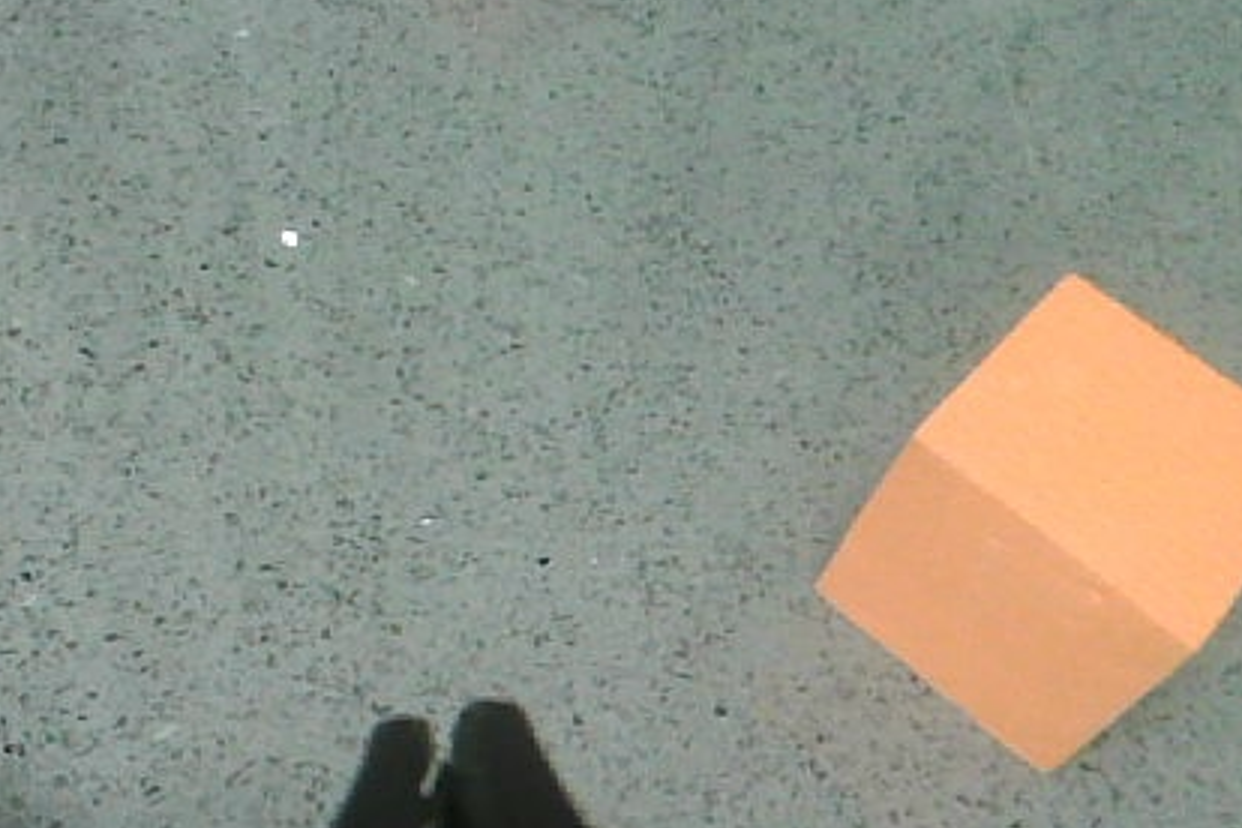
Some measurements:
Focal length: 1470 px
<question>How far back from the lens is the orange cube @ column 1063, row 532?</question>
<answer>26.5 cm</answer>
